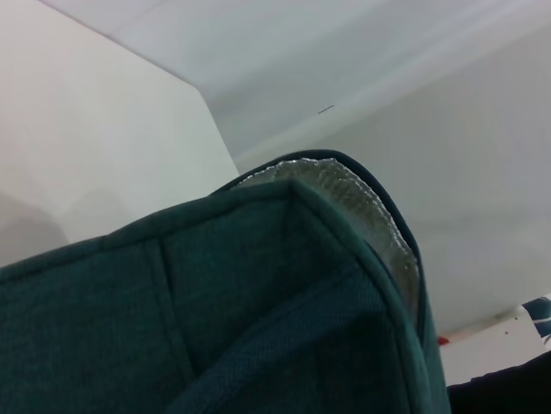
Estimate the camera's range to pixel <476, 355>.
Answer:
1420 mm
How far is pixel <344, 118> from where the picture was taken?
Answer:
1249 mm
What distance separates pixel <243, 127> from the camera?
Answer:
1028 mm
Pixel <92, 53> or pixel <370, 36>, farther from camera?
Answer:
Pixel <370, 36>
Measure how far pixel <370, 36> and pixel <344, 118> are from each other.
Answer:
394 mm
